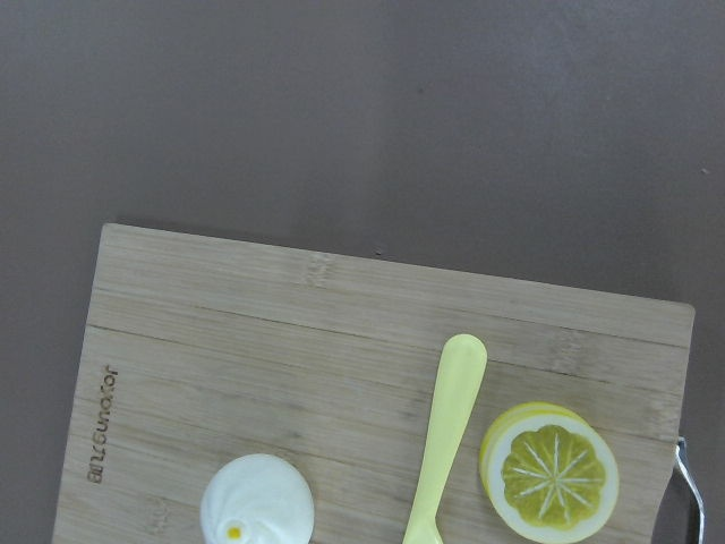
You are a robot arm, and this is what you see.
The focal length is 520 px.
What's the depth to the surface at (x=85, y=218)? 34.5 centimeters
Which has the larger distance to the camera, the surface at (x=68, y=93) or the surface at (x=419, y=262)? The surface at (x=68, y=93)
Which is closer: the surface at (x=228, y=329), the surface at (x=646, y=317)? The surface at (x=646, y=317)
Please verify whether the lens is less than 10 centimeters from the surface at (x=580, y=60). No
